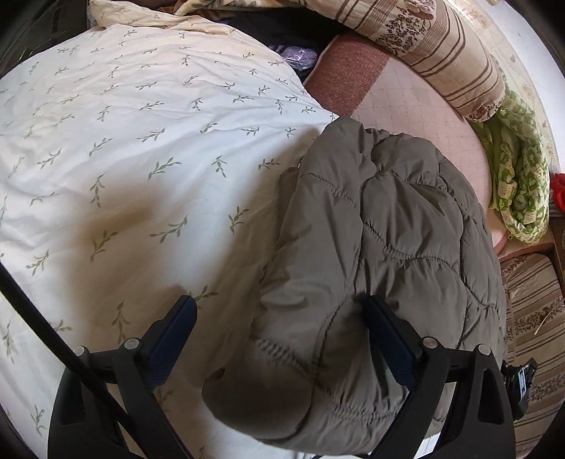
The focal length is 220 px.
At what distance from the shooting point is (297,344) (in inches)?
3.30

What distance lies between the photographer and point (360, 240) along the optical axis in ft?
0.38

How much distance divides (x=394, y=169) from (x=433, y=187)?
42 millimetres

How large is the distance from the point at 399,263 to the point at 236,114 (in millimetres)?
211

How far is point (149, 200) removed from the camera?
0.13 m

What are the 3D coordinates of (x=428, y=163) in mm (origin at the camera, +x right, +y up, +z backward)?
(154, 77, -180)

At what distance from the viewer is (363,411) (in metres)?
0.07

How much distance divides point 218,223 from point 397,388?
0.499ft

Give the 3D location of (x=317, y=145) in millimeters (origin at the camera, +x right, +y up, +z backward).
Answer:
(27, 68, -150)

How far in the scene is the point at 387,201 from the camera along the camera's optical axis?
133mm

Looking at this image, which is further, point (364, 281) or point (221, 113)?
point (221, 113)

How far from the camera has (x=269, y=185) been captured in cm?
19.4

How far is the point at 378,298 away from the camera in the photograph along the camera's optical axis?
0.10 m

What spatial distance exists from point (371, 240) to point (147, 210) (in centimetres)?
14.4

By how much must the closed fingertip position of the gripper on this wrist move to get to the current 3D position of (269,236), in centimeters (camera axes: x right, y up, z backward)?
(-0.9, 3.5, -4.1)

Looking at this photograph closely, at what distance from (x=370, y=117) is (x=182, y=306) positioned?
412 mm

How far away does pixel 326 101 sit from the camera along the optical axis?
0.34 meters

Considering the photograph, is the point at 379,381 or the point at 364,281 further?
the point at 364,281

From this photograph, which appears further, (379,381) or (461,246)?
(461,246)

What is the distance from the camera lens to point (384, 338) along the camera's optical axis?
0.08 meters

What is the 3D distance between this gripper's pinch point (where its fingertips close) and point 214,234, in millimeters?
61

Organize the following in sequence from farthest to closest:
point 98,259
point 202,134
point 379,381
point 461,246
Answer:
1. point 202,134
2. point 461,246
3. point 98,259
4. point 379,381

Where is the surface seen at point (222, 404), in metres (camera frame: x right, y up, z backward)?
(-0.026, -0.076, -0.074)

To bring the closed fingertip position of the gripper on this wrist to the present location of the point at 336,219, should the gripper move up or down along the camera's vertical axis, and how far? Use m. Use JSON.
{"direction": "up", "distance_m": 0.044}

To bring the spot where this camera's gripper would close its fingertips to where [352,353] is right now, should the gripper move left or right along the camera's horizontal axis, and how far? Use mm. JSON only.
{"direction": "right", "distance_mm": 34}

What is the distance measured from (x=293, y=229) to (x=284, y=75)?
0.33 m

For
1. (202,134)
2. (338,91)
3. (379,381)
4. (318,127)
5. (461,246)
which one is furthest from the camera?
(338,91)
